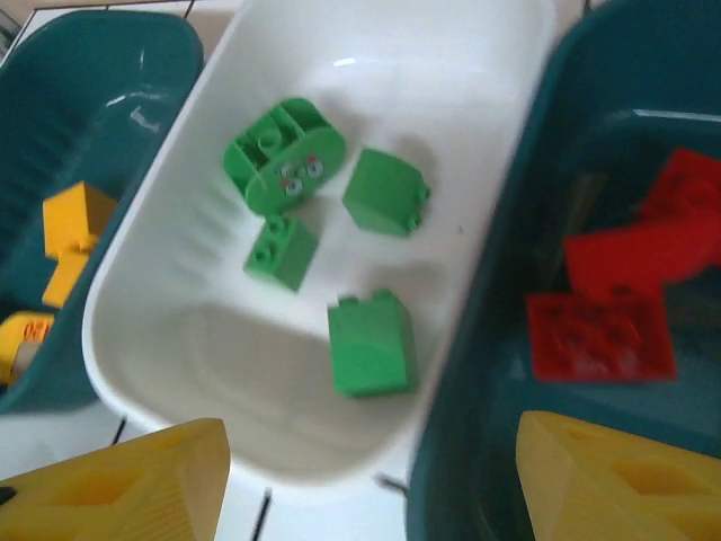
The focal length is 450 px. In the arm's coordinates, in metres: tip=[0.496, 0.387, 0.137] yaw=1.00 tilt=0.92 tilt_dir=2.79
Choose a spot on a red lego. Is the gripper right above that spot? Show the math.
Red lego: pixel (610, 340)
Where the gripper would land: (413, 450)
Offset right in the image ~ 0.069 m
Offset up in the image ~ 0.038 m
Image right, in the arm's axes = (cos(yaw), sin(yaw)) = (cos(1.00), sin(1.00)) = (0.540, 0.841)
Image up, in the arm's axes = (-sin(yaw), cos(yaw)) = (-0.841, 0.540)
Move = offset right * image right + offset up * image up = 0.069 * (0.540, 0.841) + 0.038 * (-0.841, 0.540) = (0.005, 0.079) m
Target = tip + move = (0.496, 0.387) + (0.005, 0.079) = (0.501, 0.466) m
Distance to move = sqrt(0.005**2 + 0.079**2) = 0.079 m
Lined up (within 0.02 m)? 0.079 >= 0.02, so no
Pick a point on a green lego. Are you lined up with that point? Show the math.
Green lego: pixel (372, 331)
Where the gripper would land: (413, 450)
Offset right in the image ~ -0.021 m
Offset up in the image ~ 0.049 m
Image right, in the arm's axes = (cos(yaw), sin(yaw)) = (cos(1.00), sin(1.00)) = (0.540, 0.841)
Image up, in the arm's axes = (-sin(yaw), cos(yaw)) = (-0.841, 0.540)
Move = offset right * image right + offset up * image up = -0.021 * (0.540, 0.841) + 0.049 * (-0.841, 0.540) = (-0.053, 0.009) m
Target = tip + move = (0.496, 0.387) + (-0.053, 0.009) = (0.443, 0.396) m
Distance to move = sqrt((-0.053)**2 + 0.009**2) = 0.054 m
Lined up (within 0.02 m)? 0.054 >= 0.02, so no
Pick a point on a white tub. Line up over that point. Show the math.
White tub: pixel (426, 81)
Where the gripper would land: (413, 450)
Offset right in the image ~ 0.011 m
Offset up in the image ~ 0.203 m
Image right, in the arm's axes = (cos(yaw), sin(yaw)) = (cos(1.00), sin(1.00)) = (0.540, 0.841)
Image up, in the arm's axes = (-sin(yaw), cos(yaw)) = (-0.841, 0.540)
Move = offset right * image right + offset up * image up = 0.011 * (0.540, 0.841) + 0.203 * (-0.841, 0.540) = (-0.165, 0.119) m
Target = tip + move = (0.496, 0.387) + (-0.165, 0.119) = (0.331, 0.506) m
Distance to move = sqrt((-0.165)**2 + 0.119**2) = 0.203 m
Lined up before moving (within 0.02 m)? 0.203 >= 0.02, so no
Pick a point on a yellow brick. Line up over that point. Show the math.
Yellow brick: pixel (76, 214)
Where the gripper would land: (413, 450)
Offset right in the image ~ -0.202 m
Offset up in the image ~ 0.138 m
Image right, in the arm's axes = (cos(yaw), sin(yaw)) = (cos(1.00), sin(1.00)) = (0.540, 0.841)
Image up, in the arm's axes = (-sin(yaw), cos(yaw)) = (-0.841, 0.540)
Move = offset right * image right + offset up * image up = -0.202 * (0.540, 0.841) + 0.138 * (-0.841, 0.540) = (-0.225, -0.095) m
Target = tip + move = (0.496, 0.387) + (-0.225, -0.095) = (0.271, 0.292) m
Distance to move = sqrt((-0.225)**2 + (-0.095)**2) = 0.244 m
Lined up before moving (within 0.02 m)? 0.244 >= 0.02, so no
